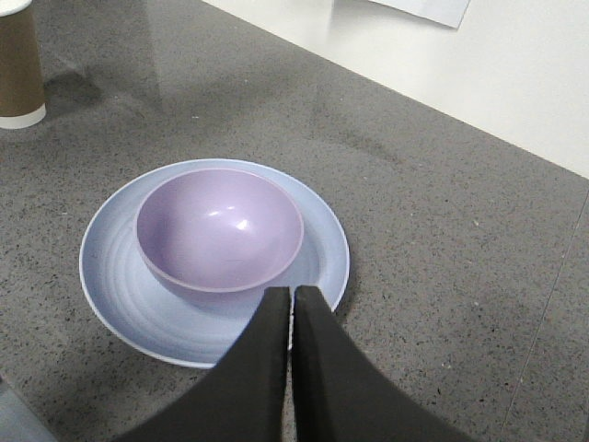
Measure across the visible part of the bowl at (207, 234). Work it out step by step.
Physical size ≈ 13.0 cm
Endpoints: (138, 243), (302, 224)
Size in the image = √((302 − 138)² + (243 − 224)²) = 165 px
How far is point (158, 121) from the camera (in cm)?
55.1
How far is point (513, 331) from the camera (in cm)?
40.5
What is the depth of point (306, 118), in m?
0.60
